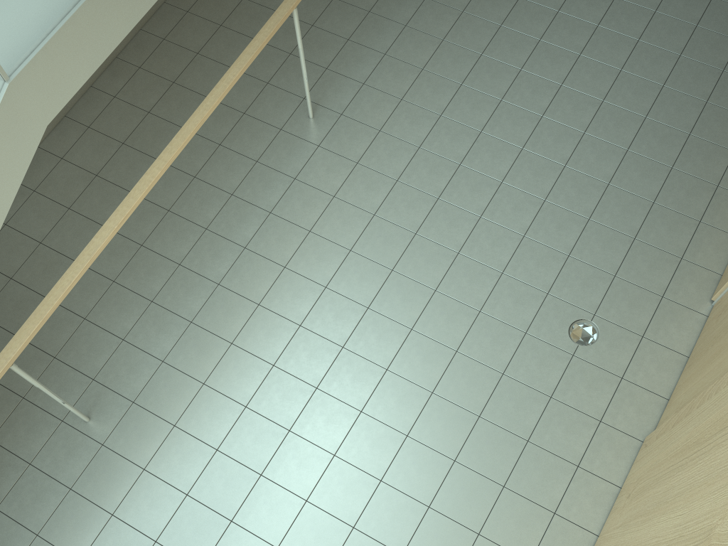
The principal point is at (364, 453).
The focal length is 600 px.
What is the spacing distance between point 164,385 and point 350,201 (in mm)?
1794

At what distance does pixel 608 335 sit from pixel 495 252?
0.92m

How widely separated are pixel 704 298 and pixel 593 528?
5.59 feet

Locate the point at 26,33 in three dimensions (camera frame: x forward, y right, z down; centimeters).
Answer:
(244, -136, -169)

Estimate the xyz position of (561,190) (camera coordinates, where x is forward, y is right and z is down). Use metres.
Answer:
(4.13, 1.35, -1.80)

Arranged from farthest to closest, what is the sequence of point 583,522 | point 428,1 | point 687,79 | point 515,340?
point 428,1, point 687,79, point 515,340, point 583,522

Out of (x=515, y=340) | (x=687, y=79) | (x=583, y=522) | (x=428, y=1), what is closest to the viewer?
(x=583, y=522)

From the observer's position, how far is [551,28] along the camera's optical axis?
15.0ft

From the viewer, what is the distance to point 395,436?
3.66 meters

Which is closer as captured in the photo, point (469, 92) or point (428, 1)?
point (469, 92)

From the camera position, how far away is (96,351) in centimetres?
393

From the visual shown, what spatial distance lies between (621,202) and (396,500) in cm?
256

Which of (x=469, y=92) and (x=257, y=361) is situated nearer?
(x=257, y=361)

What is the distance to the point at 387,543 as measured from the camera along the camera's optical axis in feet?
11.4

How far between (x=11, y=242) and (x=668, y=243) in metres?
4.47

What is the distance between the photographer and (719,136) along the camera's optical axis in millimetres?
4199

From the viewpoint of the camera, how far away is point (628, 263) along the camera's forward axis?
155 inches

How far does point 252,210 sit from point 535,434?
8.08 feet

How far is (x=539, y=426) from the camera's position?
364 centimetres

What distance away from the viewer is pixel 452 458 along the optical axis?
361 centimetres

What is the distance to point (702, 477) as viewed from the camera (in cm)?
232

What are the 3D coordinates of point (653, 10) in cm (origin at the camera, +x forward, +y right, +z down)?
(457, 219, -335)

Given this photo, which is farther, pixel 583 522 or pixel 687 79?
pixel 687 79
